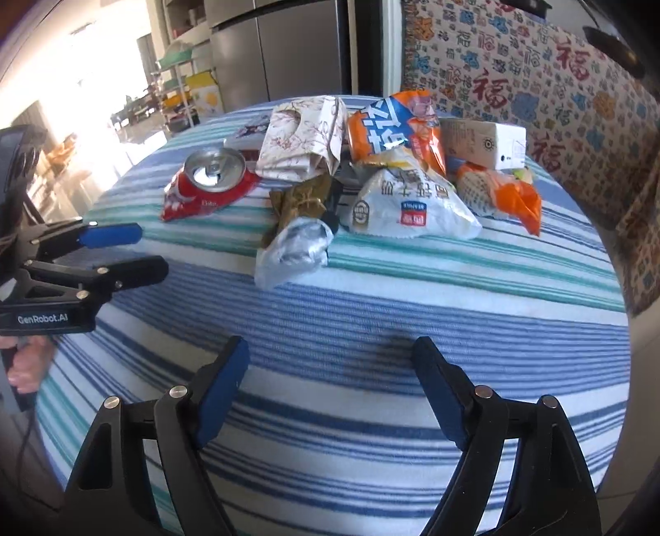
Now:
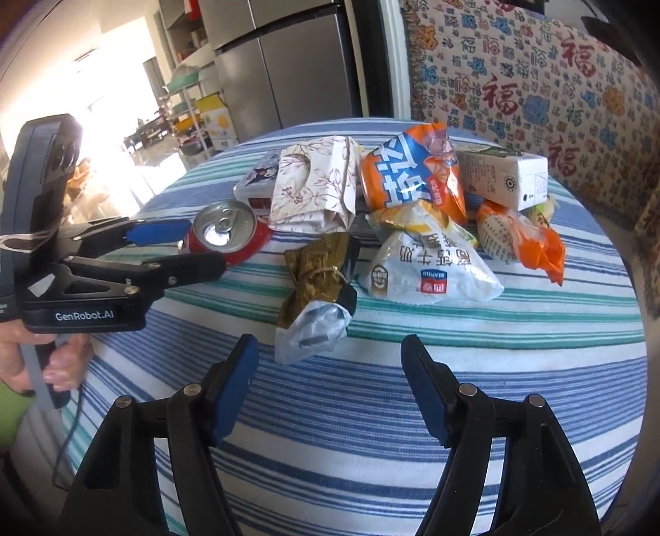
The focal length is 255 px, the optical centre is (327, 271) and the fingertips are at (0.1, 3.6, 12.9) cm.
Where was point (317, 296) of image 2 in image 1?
[301, 215]
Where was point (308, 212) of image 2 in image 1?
[295, 156]
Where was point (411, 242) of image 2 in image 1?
[392, 178]
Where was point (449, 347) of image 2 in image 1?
[430, 282]
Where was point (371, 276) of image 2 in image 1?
[353, 212]
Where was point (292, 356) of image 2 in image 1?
[271, 276]
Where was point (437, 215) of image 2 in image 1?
[418, 159]
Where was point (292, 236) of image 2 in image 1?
[277, 183]
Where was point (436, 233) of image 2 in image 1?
[416, 169]
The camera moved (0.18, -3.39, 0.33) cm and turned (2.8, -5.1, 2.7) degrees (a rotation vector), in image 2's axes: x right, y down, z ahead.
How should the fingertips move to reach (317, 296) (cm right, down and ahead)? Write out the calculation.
Match in image 1: (301, 215)
Lens distortion: small
With the camera's turn undone = (301, 215) rotated by (-2.8, 5.1, -2.7) degrees = (322, 229)
Parallax in y = 229 - 296 = -67 px
Pixels from centre = 229 - 271 = -42 px
Depth = (focal length × move down - pixels from centre × move ahead) / parallax = (255 × (-3.39) - (-42) × 0.33) / (-67) = (-864.45 - (-13.86)) / (-67) = -850.59 / (-67) = 12.7 cm
Right of the camera = (x - centre x) × depth / focal length = (317 - 327) × 12.7 / 255 = -0.5 cm
Down from the camera = (y - centre y) × depth / focal length = (296 - 271) × 12.7 / 255 = 1.2 cm
Offset = (right, down, depth) - fingertips = (-0.5, 1.2, 12.7) - (0.1, 3.6, 12.9) = (-0.6, -2.4, -0.2) cm
Between the fingers? no
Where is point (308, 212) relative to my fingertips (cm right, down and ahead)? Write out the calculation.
Match in image 1: (295, 156)
Lens distortion: too large to triangulate
Depth ≈ 17.6 cm
Right of the camera = (x - centre x) × depth / focal length = (308 - 327) × 17.6 / 255 = -1.3 cm
Down from the camera = (y - centre y) × depth / focal length = (212 - 271) × 17.6 / 255 = -4.1 cm
Offset = (right, down, depth) - fingertips = (-1.3, -4.1, 17.6) - (0.1, 3.6, 12.9) = (-1.4, -7.7, 4.7) cm
Between the fingers? no
